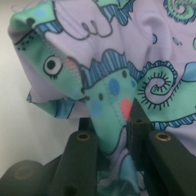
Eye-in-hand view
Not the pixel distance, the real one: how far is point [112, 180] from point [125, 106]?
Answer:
roughly 3.4 cm
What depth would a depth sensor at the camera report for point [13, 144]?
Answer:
roughly 11.9 cm
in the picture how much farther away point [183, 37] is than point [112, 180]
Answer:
roughly 5.5 cm
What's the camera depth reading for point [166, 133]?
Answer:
roughly 7.5 cm
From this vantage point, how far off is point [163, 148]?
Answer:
roughly 6.6 cm
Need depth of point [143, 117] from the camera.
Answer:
roughly 8.0 cm
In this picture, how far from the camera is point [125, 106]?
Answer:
roughly 8.3 cm
